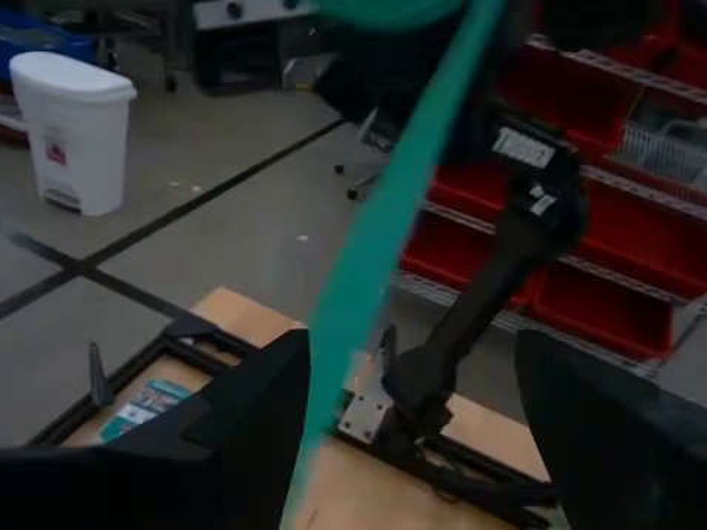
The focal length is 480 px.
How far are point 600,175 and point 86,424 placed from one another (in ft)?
5.802

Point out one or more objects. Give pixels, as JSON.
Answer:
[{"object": "ribbon", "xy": [389, 237]}]

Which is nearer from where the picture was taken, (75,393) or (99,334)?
(75,393)

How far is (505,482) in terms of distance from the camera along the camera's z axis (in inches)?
24.78

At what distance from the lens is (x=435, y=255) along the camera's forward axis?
6.520 ft

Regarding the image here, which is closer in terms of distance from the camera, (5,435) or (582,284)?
(5,435)

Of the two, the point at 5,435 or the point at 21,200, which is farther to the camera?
the point at 21,200

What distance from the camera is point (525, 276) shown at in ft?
1.681

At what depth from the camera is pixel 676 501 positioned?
2.25 inches

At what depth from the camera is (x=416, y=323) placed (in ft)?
7.062

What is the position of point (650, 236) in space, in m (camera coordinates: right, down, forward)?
(1.165, -0.113, 1.821)

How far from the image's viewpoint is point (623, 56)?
4.814ft

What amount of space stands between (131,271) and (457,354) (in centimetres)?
179.4

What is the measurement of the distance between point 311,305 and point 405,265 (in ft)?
1.530

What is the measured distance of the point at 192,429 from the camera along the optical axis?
63mm

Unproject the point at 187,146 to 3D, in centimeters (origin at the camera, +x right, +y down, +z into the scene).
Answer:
(-107.5, -77.1, 313.8)

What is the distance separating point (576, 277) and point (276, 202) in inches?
66.66

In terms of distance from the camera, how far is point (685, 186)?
1.756 m
